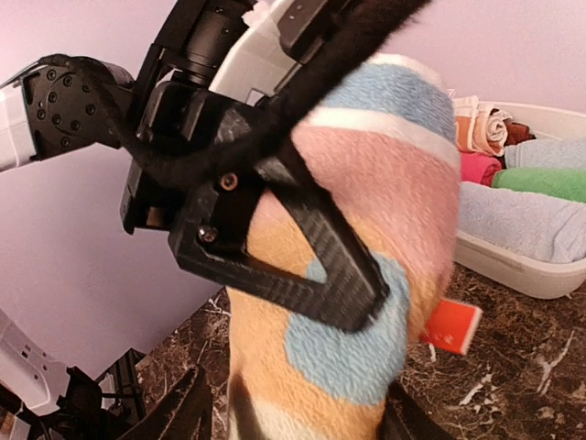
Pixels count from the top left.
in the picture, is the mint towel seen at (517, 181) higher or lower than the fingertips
Higher
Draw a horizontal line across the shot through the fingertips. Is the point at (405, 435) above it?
No
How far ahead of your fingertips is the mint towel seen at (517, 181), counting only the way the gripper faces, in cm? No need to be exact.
21cm
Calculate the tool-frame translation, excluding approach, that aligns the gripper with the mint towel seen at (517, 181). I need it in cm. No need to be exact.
Right: 26cm, up: 1cm
